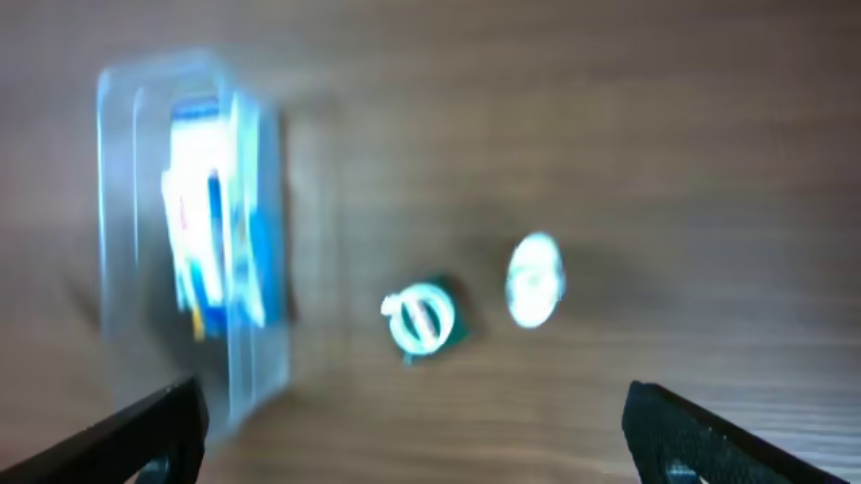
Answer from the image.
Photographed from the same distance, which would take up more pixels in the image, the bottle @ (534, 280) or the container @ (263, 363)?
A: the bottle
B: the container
B
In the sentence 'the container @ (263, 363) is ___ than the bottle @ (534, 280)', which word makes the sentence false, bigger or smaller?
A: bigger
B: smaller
B
